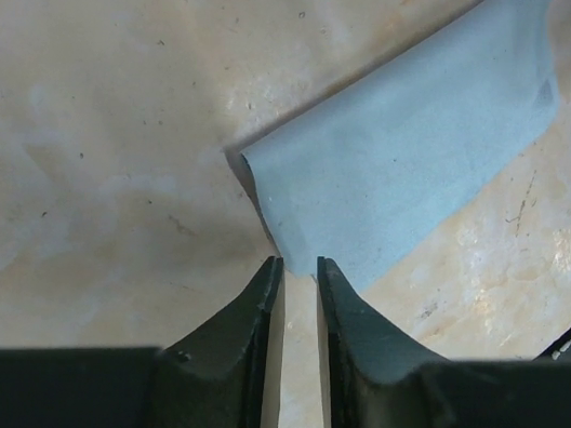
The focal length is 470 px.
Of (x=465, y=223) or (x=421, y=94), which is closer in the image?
(x=421, y=94)

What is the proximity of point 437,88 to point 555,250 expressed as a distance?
122 millimetres

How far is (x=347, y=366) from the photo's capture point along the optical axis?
0.223ft

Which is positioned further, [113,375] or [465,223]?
[465,223]

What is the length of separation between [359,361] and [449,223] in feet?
0.460

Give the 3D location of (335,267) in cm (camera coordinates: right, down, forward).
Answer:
(1.4, 1.5, 13.4)

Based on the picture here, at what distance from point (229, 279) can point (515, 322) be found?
160 millimetres

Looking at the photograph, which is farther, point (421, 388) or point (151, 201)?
point (151, 201)

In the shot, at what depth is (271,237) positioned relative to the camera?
0.158 m

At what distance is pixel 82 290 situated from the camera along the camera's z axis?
13.5cm

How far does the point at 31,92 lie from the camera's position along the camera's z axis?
0.385 feet

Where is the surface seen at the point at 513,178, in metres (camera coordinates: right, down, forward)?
(0.102, -0.016, 0.205)

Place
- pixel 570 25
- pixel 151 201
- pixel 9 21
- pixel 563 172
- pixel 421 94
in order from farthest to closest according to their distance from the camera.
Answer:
1. pixel 563 172
2. pixel 570 25
3. pixel 421 94
4. pixel 151 201
5. pixel 9 21

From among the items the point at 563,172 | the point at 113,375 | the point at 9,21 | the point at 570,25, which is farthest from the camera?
the point at 563,172

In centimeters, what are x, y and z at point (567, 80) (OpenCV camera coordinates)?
(12.7, -6.0, 20.4)

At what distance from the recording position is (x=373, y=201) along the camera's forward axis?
0.567ft

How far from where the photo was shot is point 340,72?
154mm

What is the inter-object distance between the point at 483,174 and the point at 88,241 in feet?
0.509

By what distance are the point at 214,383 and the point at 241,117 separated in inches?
4.34

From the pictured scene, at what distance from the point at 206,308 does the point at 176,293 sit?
0.039 feet

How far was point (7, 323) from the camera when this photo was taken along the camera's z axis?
129 millimetres

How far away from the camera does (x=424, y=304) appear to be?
20.1cm

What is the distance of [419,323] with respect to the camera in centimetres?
20.2
